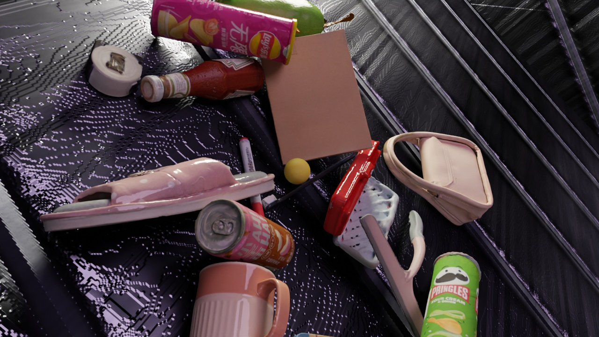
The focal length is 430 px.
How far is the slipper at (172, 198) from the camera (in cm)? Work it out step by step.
Opposite edges: (44, 228), (274, 175)
Physical size across the view ≈ 25.9 cm
Apparent size = sqrt((274 - 44)^2 + (228 - 175)^2) = 236 px
Distance from the camera = focal length * physical size / apparent size = 430 * 25.9 / 236 = 47.2 cm
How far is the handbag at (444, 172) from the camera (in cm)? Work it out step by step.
Opposite edges: (399, 134), (491, 207)
Physical size across the view ≈ 24.7 cm
Apparent size = sqrt((491 - 399)^2 + (207 - 134)^2) = 117 px
Distance from the camera = focal length * physical size / apparent size = 430 * 24.7 / 117 = 90.8 cm
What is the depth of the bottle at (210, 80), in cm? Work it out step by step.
Opposite edges: (140, 83), (264, 77)
Physical size across the view ≈ 18.2 cm
Apparent size = sqrt((264 - 140)^2 + (83 - 77)^2) = 124 px
Distance from the camera = focal length * physical size / apparent size = 430 * 18.2 / 124 = 63.1 cm
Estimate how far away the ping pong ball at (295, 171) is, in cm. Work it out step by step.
Opposite edges: (296, 158), (296, 185)
Physical size across the view ≈ 4.1 cm
Apparent size = 185 - 158 = 27 px
Distance from the camera = focal length * physical size / apparent size = 430 * 4.1 / 27 = 65.3 cm
